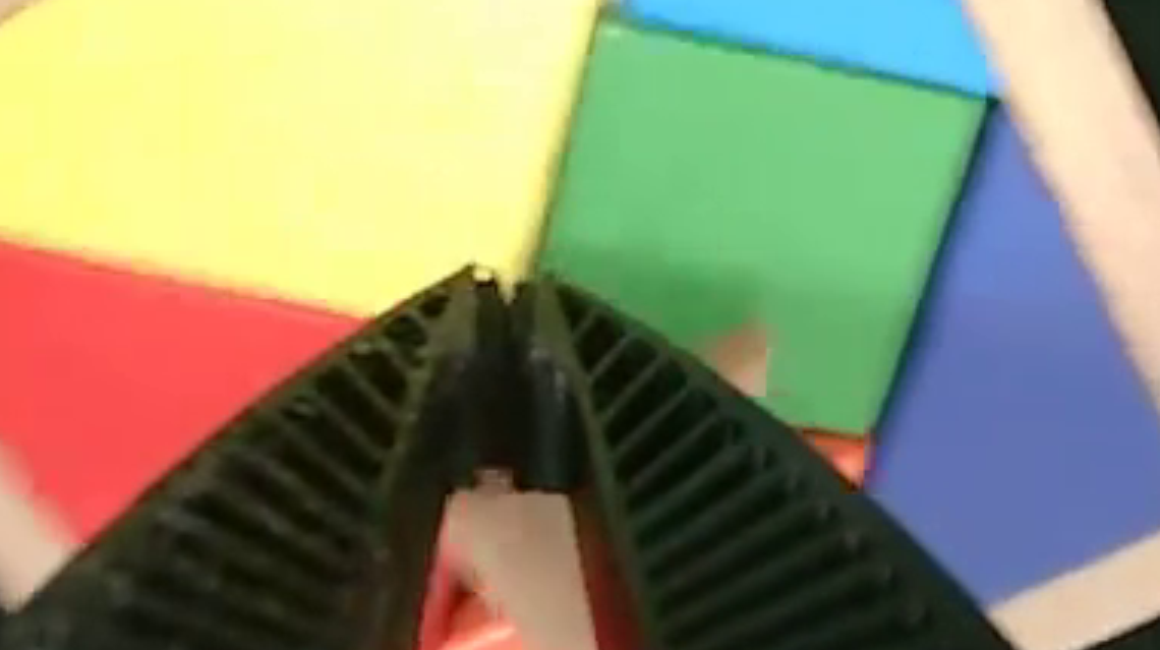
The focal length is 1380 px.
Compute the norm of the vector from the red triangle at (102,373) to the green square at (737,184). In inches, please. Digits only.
2.5
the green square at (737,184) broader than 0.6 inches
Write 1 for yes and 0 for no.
1
